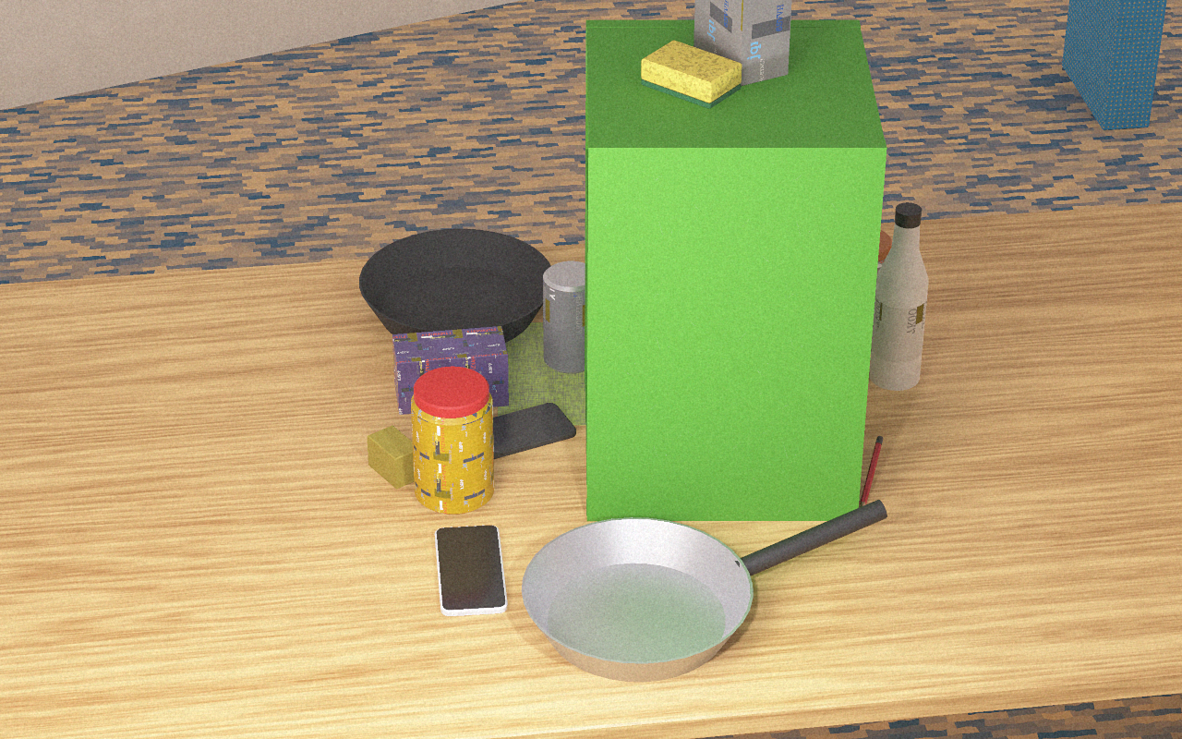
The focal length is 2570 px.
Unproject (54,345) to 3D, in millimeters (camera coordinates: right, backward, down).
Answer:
(-649, -3114, -30)

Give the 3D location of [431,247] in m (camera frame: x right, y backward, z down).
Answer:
(-0.201, -3.250, -0.155)

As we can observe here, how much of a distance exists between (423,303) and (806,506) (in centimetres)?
62.1

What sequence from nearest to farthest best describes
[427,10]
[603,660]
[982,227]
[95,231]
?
[603,660], [982,227], [95,231], [427,10]

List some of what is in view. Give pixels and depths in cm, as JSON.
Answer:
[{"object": "jar", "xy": [452, 440], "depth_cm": 277.4}, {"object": "phone", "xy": [470, 571], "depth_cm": 274.2}]

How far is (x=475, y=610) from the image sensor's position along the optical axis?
8.825ft

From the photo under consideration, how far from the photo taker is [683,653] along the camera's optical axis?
2639 mm

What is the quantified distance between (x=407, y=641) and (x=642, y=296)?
1.417 ft

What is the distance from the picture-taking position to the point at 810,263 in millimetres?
2644

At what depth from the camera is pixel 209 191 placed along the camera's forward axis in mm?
4799

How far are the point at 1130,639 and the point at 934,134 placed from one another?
8.023 feet

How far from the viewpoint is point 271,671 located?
2619mm

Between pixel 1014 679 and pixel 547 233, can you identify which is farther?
pixel 547 233

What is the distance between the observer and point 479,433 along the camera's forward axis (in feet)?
9.136

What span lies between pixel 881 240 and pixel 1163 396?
380mm

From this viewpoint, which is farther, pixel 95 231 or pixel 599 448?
pixel 95 231

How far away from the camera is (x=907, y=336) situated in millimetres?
3000

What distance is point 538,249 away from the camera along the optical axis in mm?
3303
